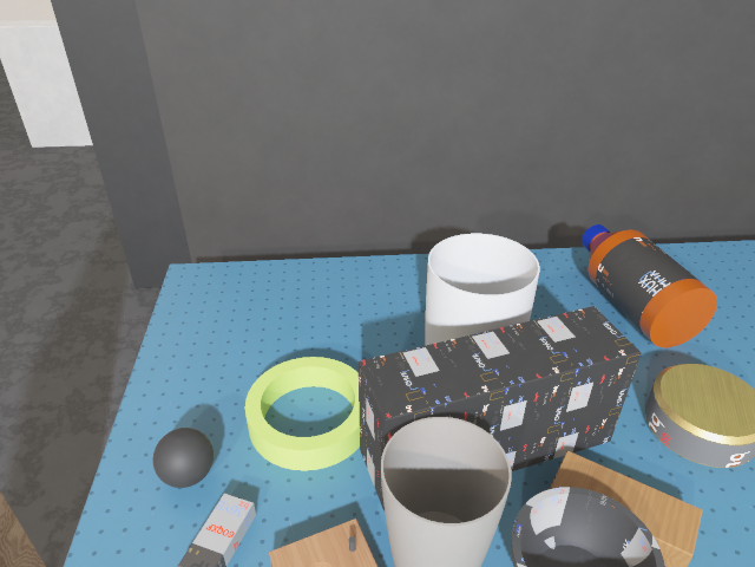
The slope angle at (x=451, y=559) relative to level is 85°.
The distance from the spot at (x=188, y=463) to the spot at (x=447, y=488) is 182 mm.
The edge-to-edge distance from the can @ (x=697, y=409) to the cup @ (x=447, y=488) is 173 mm.
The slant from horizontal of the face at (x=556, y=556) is 0°.
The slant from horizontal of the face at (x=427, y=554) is 85°.
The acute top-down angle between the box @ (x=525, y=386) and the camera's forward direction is 71°.
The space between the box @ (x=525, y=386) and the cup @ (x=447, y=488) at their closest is 4 mm.
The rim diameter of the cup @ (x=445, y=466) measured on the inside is 73 mm.
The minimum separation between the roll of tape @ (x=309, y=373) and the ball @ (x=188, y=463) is 31 mm.
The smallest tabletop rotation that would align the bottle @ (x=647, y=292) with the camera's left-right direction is 74°.
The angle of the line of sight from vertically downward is 54°.
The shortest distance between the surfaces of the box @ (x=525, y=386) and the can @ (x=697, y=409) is 36 mm.
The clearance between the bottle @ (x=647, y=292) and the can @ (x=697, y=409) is 47 mm.
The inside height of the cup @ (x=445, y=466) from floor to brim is 88 mm.
